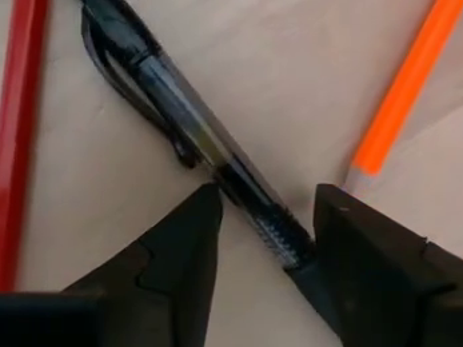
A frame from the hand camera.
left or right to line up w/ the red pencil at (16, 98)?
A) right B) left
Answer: B)
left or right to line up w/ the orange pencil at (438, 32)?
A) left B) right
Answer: B)
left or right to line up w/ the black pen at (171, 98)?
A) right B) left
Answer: B)
